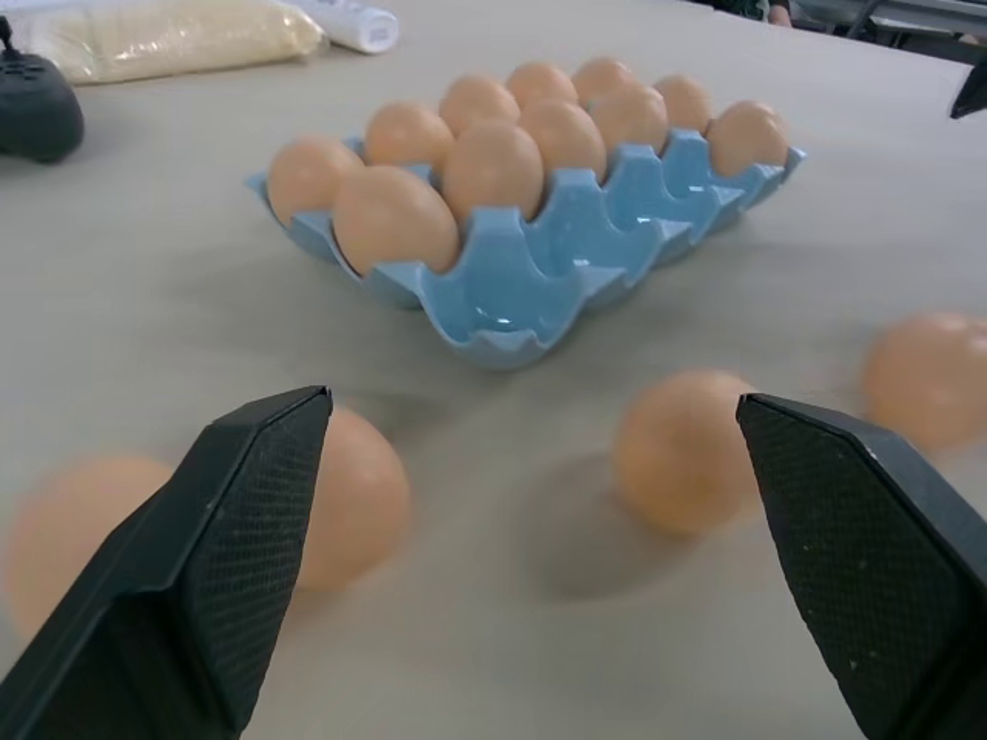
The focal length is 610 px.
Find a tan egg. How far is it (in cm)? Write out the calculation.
Pixel: (306, 173)
Endpoints: (277, 216), (334, 139)
Span in pixels = sqrt((334 - 277)**2 + (216 - 139)**2) = 96 px
Physical span ~ 3.4 cm
Distance from the camera = focal length * physical span / span in pixels = 610 * 3.4 / 96 = 21.6 cm
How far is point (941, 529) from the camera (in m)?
0.060
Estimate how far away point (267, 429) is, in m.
0.078
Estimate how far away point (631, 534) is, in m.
0.154
